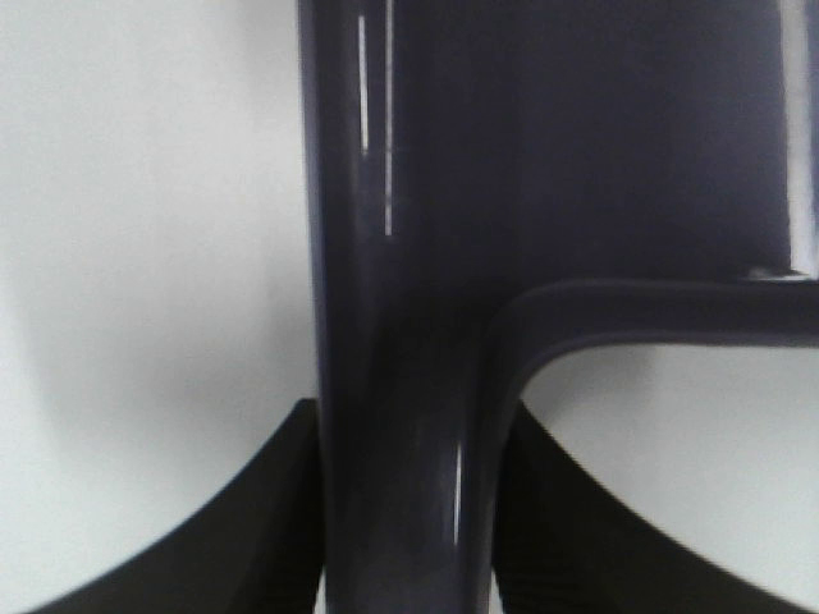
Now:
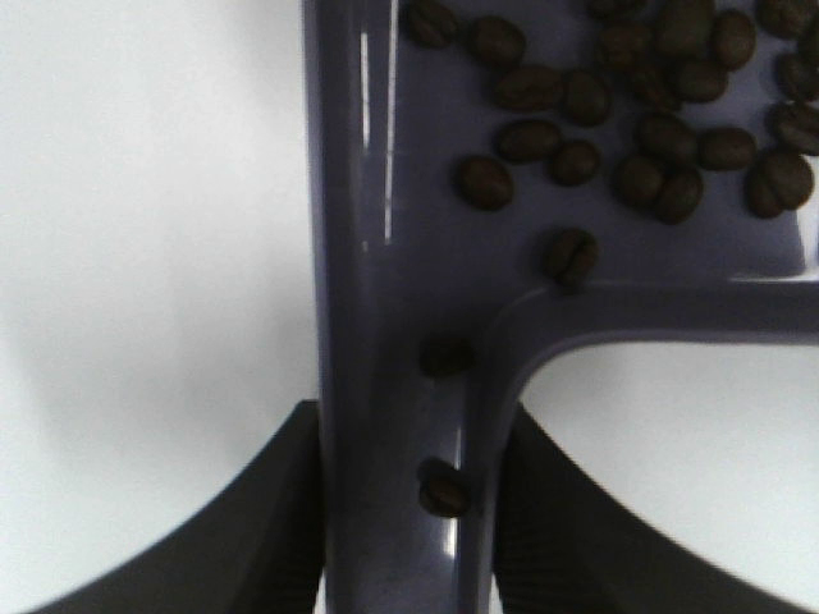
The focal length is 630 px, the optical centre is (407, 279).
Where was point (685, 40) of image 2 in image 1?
out of view
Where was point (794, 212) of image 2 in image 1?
out of view
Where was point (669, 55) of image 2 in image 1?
out of view
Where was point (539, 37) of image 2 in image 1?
out of view
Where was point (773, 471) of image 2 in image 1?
out of view
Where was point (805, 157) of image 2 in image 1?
out of view
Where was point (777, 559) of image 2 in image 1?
out of view
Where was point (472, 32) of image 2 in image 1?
out of view
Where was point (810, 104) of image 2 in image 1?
out of view
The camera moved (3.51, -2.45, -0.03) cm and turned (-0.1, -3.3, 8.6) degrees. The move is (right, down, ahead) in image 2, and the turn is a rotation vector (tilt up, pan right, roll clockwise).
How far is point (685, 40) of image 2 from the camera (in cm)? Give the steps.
Same point in image 1: out of view, so can't triangulate
Estimated depth ≈ 11.3 cm
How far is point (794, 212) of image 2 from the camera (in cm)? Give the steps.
Same point in image 1: out of view, so can't triangulate
Estimated depth ≈ 12.4 cm
